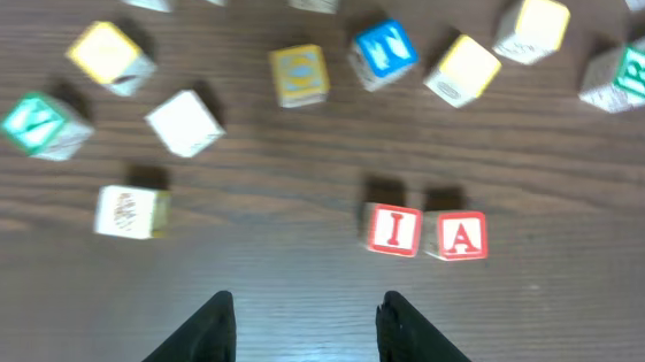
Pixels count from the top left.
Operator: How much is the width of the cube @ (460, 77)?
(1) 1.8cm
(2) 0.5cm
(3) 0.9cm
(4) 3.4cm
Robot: 4
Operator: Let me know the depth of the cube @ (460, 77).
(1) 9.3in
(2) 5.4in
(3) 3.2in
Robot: 1
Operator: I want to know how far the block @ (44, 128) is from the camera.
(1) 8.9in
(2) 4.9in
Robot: 1
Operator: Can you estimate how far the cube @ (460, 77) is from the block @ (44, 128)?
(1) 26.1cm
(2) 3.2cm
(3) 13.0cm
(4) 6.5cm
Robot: 1
